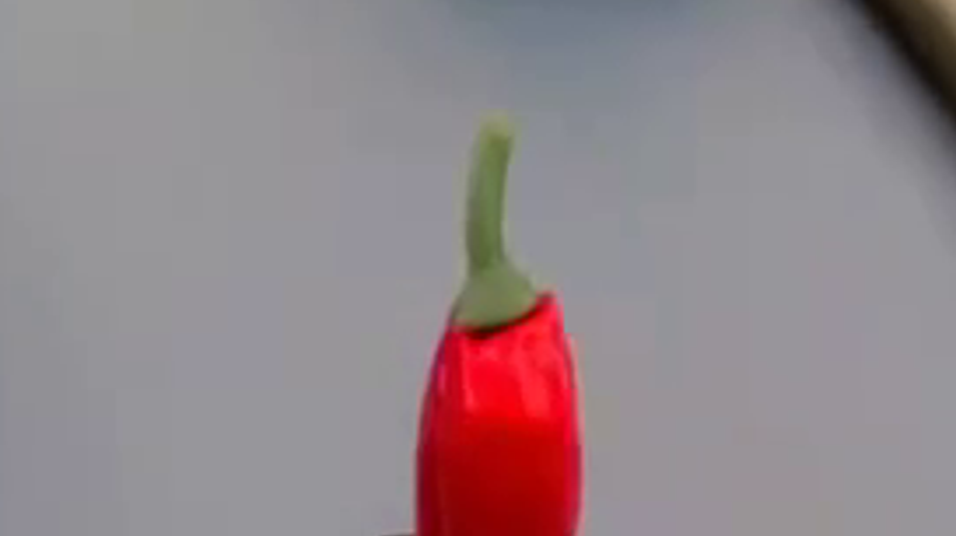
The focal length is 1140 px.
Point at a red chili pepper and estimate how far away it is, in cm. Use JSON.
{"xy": [495, 530], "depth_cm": 8.3}
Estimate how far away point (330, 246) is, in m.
0.331
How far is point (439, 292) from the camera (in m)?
0.330
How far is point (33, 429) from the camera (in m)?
0.287
